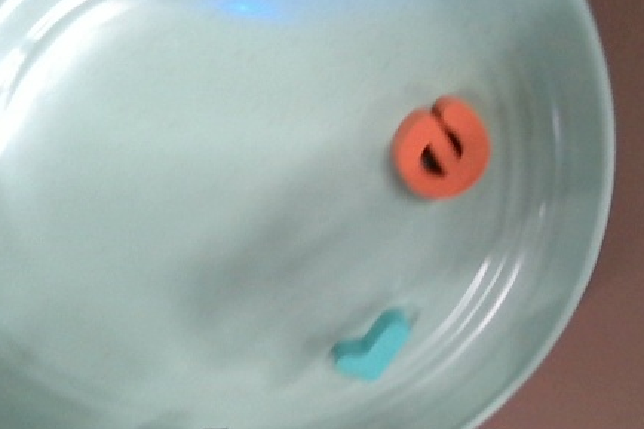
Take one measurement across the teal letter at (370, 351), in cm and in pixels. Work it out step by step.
Physical size: about 2.8 cm
Opposite edges: (341, 372), (411, 324)
Apparent size = sqrt((411 - 341)^2 + (372 - 324)^2) = 85 px
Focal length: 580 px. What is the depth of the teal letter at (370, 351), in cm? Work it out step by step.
Depth = focal length * physical size / apparent size = 580 * 2.8 / 85 = 19.1 cm
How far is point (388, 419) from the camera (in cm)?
19.4
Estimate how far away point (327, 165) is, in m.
0.158
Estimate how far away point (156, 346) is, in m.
0.175
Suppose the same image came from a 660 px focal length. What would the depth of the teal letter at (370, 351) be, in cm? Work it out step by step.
Depth = focal length * physical size / apparent size = 660 * 2.8 / 85 = 21.7 cm
